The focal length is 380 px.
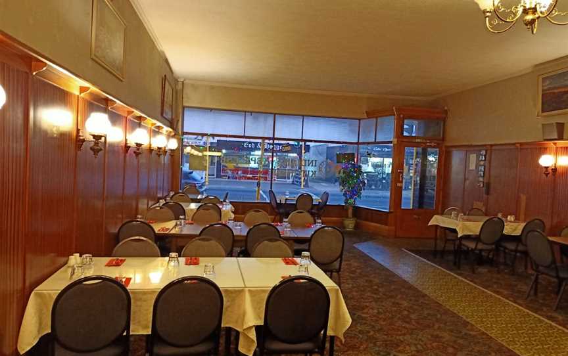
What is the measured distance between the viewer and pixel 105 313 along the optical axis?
2518 millimetres

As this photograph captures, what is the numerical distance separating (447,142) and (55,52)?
9.09 metres

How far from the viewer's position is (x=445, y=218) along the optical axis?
7445mm

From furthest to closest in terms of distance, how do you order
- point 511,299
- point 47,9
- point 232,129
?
point 232,129
point 511,299
point 47,9

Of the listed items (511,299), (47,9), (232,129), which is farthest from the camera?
(232,129)

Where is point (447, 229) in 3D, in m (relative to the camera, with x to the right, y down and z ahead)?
(3.29, 1.04, 7.66)

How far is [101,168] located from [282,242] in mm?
2117

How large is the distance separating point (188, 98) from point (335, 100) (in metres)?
3.99

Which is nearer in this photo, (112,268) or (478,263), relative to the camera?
(112,268)

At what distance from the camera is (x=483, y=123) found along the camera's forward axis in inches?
335

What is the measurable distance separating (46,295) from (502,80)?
8.65m

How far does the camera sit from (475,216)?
786 centimetres

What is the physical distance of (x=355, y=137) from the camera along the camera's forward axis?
11.0 metres

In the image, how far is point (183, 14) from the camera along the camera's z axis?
5246 millimetres

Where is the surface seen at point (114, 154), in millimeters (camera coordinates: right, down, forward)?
(-2049, -291, 4613)

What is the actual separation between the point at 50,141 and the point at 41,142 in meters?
0.16

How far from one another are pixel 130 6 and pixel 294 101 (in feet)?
19.9

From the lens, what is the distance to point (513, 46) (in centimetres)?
598

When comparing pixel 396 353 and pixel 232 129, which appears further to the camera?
pixel 232 129

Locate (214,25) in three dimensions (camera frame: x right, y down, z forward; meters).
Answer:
(-1.03, -2.25, 5.64)

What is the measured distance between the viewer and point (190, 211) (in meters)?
7.22

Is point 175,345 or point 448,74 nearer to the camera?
point 175,345

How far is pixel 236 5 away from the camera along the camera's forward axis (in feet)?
15.9
